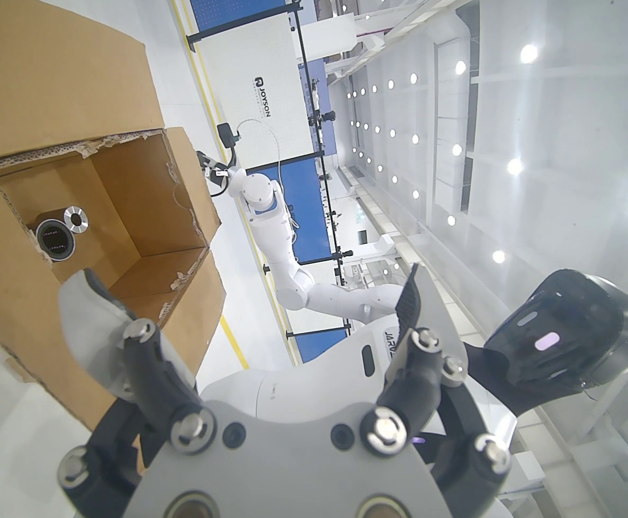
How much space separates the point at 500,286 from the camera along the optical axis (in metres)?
5.21

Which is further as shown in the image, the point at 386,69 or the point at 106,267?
the point at 386,69

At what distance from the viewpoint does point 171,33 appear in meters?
2.00

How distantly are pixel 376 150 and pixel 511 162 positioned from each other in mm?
4181

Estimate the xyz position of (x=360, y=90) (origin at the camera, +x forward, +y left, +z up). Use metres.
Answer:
(7.457, -1.379, 4.966)

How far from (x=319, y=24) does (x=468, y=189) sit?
470.7cm

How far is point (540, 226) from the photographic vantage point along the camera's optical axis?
4.25 m

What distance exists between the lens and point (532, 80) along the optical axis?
148.53 inches

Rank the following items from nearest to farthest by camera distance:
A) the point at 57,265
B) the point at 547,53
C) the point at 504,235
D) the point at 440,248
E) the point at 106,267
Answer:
the point at 57,265
the point at 106,267
the point at 547,53
the point at 504,235
the point at 440,248

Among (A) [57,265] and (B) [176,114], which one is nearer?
(A) [57,265]

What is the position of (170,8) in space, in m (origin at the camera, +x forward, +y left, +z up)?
(2.021, 1.292, 2.286)

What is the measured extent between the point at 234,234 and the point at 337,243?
61.07 inches

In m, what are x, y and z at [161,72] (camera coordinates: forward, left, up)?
(1.770, 1.168, 1.437)

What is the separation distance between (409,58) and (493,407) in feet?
25.67

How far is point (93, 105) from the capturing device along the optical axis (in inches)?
9.06

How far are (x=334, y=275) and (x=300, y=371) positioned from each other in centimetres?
350.1

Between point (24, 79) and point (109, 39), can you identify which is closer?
point (24, 79)

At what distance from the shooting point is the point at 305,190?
10.714 feet

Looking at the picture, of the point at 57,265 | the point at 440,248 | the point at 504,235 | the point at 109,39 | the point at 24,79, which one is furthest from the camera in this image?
the point at 440,248

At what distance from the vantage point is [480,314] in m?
5.75

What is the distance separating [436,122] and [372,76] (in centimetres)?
284.6

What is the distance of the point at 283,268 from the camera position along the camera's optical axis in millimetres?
716

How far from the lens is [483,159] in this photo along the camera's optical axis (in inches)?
195.45
